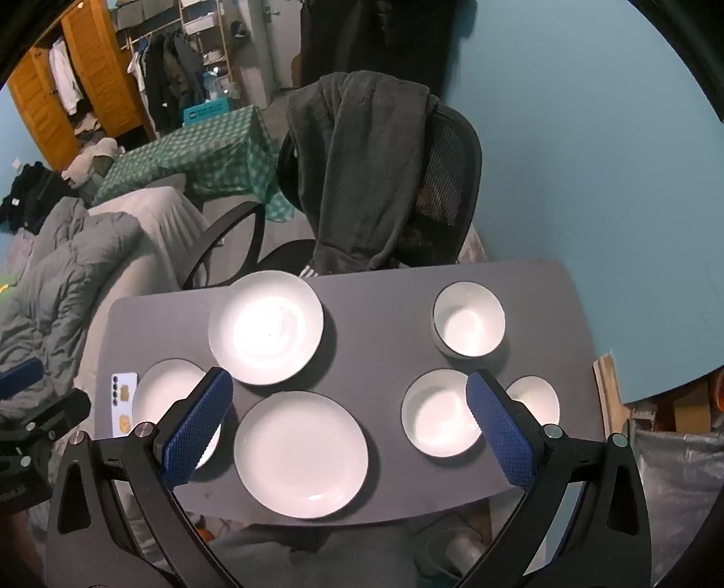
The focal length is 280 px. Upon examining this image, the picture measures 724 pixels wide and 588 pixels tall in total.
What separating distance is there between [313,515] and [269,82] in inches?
108.28

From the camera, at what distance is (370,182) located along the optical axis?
1.631 feet

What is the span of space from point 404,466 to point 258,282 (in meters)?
0.327

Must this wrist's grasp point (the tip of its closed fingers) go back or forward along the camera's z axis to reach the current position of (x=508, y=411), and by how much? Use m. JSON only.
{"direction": "back", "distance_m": 0.054}

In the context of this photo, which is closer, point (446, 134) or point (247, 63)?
point (446, 134)

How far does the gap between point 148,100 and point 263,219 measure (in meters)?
1.712

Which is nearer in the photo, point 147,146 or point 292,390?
point 292,390

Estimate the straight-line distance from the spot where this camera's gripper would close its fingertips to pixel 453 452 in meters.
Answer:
0.234

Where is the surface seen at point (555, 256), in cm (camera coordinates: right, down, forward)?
(42.5, -7.7, 46.4)

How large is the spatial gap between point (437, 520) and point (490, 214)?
1.066 metres

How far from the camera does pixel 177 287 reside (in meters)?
0.958

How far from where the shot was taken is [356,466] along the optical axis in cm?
29.6

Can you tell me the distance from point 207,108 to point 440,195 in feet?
5.731

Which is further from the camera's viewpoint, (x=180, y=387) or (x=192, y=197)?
(x=192, y=197)

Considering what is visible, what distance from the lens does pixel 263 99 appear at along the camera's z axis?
6.078ft

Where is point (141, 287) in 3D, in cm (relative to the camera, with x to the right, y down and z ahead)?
(-71.1, -2.0, 75.7)

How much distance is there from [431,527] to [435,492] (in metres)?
0.766

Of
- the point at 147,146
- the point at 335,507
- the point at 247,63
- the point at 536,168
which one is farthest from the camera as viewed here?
the point at 247,63

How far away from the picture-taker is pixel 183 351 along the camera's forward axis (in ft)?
1.238

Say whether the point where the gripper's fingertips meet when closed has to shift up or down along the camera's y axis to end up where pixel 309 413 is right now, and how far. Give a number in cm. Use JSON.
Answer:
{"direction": "down", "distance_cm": 11.6}

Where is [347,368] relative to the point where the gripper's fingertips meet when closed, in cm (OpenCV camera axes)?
(-0.6, 6.5, 23.8)

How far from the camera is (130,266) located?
2.418ft

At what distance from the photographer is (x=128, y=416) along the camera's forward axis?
12.38 inches

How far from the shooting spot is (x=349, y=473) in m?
0.295

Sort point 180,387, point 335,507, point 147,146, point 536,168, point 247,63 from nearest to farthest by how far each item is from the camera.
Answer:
1. point 335,507
2. point 180,387
3. point 536,168
4. point 147,146
5. point 247,63

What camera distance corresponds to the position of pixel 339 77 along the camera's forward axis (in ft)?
1.281

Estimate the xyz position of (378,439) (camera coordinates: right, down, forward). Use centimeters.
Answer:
(3.5, 18.7, 32.3)
